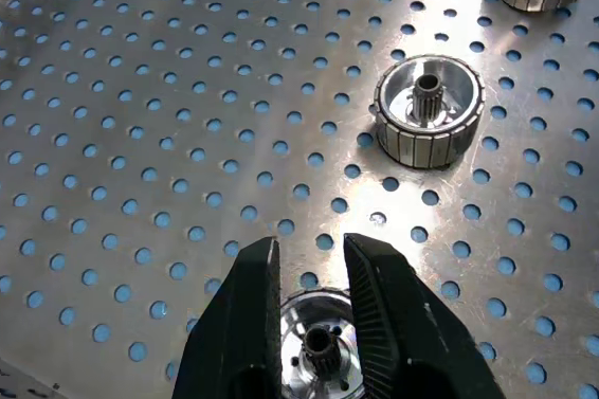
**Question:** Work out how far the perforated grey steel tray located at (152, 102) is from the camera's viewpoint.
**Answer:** Roughly 7.7 inches.

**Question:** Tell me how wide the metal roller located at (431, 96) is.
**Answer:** Roughly 1.4 inches.

